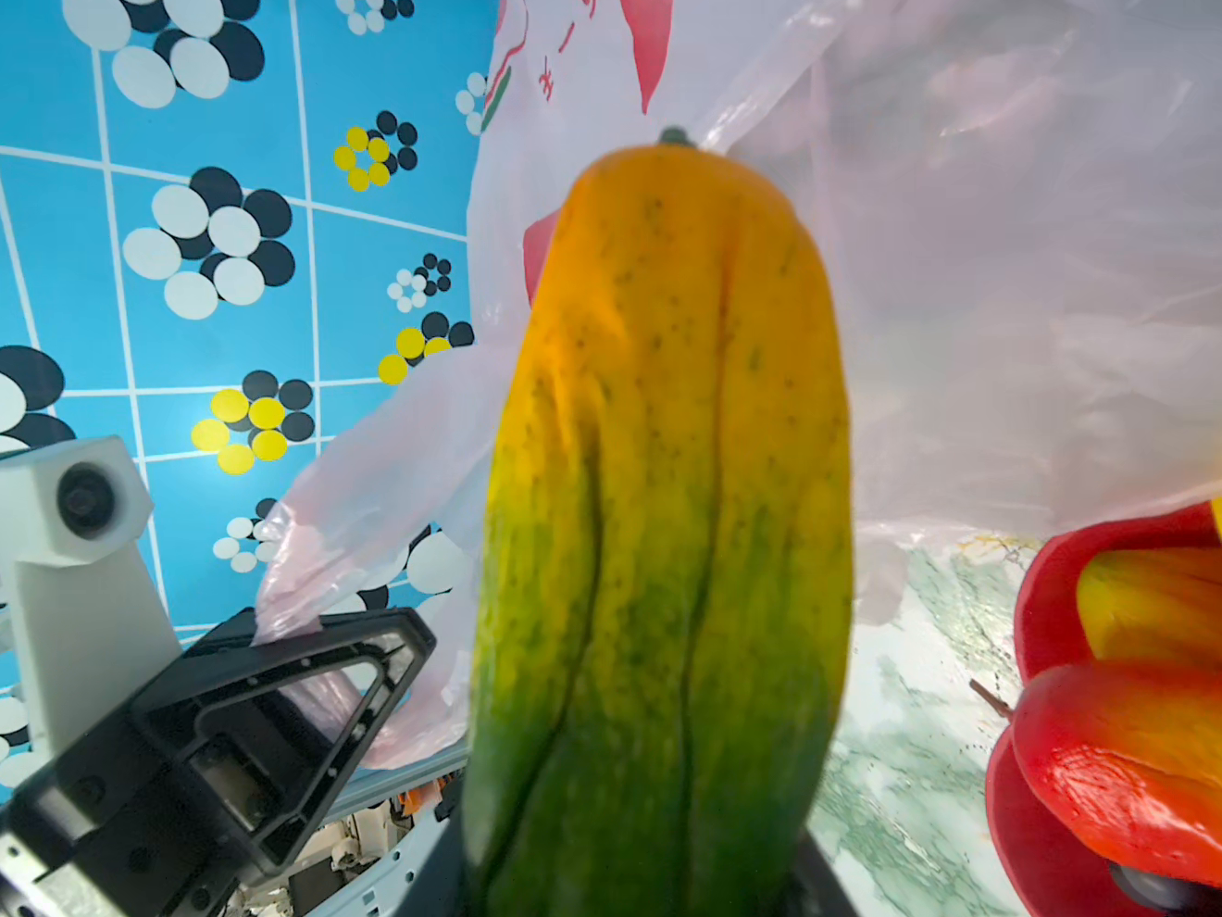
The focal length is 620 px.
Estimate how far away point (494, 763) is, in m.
0.063
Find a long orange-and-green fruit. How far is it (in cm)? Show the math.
Position in the image: (665, 501)
Endpoints: (482, 581), (851, 612)
Span in the image = √((851 - 482)² + (612 - 581)²) = 370 px
True span ≈ 4.0 cm
Depth = focal length · true span / span in the image = 620 · 4.0 / 370 = 6.7 cm
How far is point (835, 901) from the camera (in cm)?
7.2
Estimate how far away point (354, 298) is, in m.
0.559
